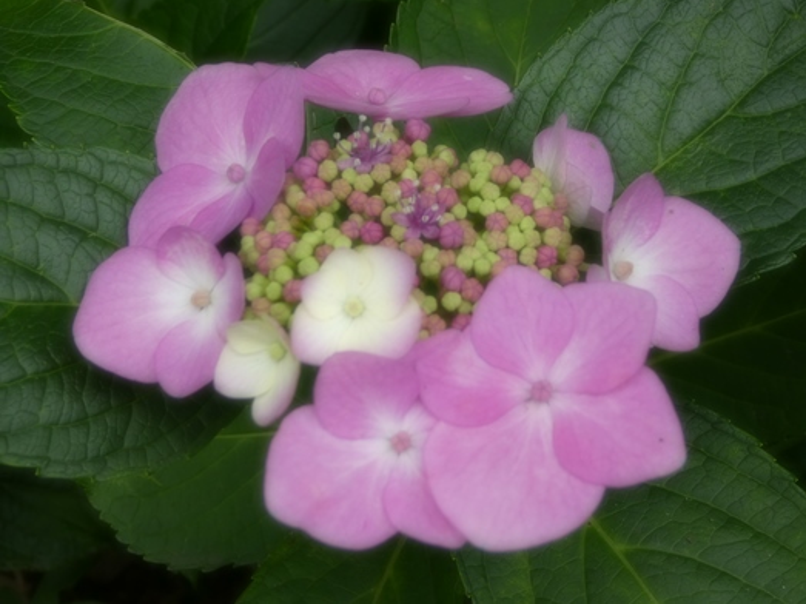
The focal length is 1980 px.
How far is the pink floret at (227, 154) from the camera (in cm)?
44.3
